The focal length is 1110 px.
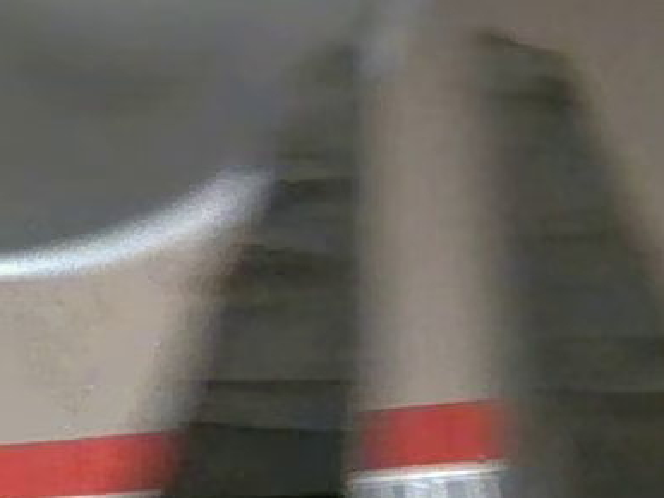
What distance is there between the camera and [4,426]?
0.19 m

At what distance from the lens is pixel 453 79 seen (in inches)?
7.29

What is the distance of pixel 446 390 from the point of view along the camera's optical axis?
0.18 meters

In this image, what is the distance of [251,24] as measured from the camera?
0.541ft

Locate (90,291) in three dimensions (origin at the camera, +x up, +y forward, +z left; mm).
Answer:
(-7, 192, 42)

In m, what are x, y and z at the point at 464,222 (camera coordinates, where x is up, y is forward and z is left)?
(0.005, 0.183, -0.022)

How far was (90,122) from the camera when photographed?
168 mm

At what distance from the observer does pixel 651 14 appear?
7.12 inches

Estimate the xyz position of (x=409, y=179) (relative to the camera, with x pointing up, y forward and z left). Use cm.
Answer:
(1.2, 18.5, -1.3)

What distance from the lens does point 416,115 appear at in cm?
18.6

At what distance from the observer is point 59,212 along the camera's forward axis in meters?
0.15

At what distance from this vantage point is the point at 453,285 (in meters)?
0.18
